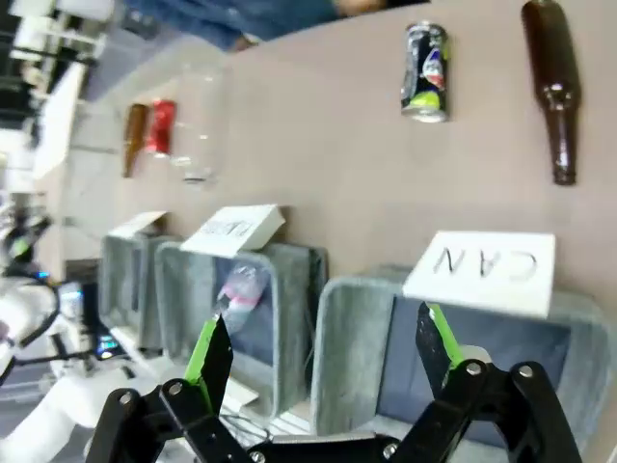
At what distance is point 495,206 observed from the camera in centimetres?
34.0

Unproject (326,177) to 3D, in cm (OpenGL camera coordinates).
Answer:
(2.4, 8.4, -47.5)

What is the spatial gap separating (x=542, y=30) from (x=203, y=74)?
2.055ft

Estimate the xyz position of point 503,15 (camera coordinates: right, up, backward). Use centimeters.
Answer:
(23.2, 26.5, -31.4)

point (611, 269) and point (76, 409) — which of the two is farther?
point (76, 409)

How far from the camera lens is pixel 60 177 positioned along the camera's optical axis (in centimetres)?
154.4

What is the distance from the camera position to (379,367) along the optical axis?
40.7 centimetres

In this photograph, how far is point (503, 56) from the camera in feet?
1.053

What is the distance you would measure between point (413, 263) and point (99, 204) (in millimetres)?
2412

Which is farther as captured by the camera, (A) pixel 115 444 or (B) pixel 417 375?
(B) pixel 417 375

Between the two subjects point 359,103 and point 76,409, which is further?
point 76,409

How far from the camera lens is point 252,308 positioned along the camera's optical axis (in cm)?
54.5

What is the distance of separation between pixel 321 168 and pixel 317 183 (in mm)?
22

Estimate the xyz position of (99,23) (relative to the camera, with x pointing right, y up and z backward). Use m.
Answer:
(-2.684, 2.758, -3.348)

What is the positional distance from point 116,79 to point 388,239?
376.9 cm

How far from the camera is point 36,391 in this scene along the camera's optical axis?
3380 millimetres

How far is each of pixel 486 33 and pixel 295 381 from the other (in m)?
0.496

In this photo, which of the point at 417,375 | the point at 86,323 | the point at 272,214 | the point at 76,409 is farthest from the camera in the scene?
the point at 86,323

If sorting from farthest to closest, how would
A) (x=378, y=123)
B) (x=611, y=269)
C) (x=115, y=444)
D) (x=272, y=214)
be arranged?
(x=272, y=214) > (x=378, y=123) > (x=611, y=269) > (x=115, y=444)

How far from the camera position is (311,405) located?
36.3 cm

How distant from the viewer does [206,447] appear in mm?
72

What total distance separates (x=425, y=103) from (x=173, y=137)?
582mm

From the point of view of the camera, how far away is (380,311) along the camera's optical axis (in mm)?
405
